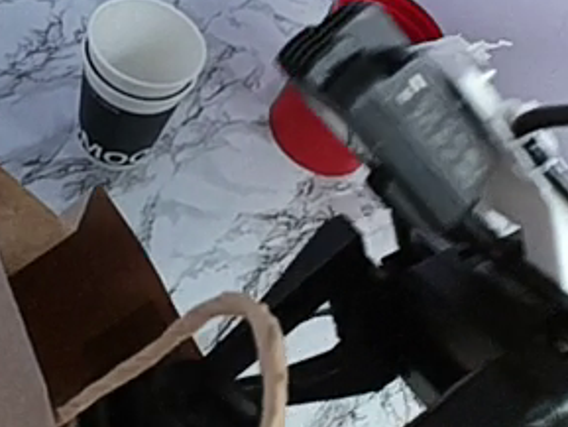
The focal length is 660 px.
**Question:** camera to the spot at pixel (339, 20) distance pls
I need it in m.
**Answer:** 0.140

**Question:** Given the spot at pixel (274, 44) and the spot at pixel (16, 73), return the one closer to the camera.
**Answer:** spot at pixel (16, 73)

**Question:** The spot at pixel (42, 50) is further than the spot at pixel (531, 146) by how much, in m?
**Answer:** 0.418

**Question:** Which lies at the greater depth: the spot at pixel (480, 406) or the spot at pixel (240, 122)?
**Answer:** spot at pixel (240, 122)

